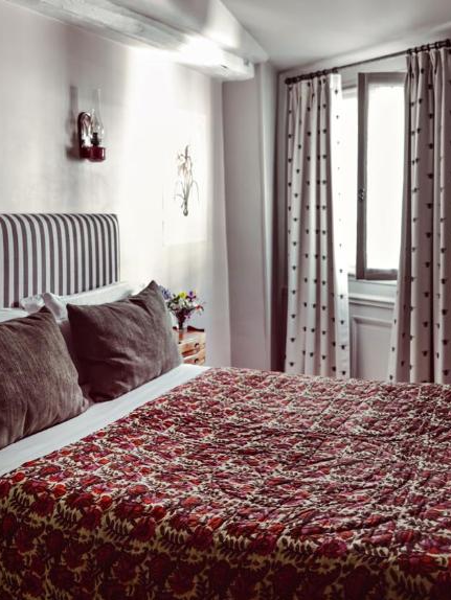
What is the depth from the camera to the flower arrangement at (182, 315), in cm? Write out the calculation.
Edges: (164, 289), (183, 335)
True size parallel to the image plane ≈ 30.7 cm
Size in the image = √((183 - 164)² + (335 - 289)²) = 50 px
Focal length ≈ 640 px
Depth = focal length · true size / size in the image = 640 · 30.7 / 50 = 393.0 cm
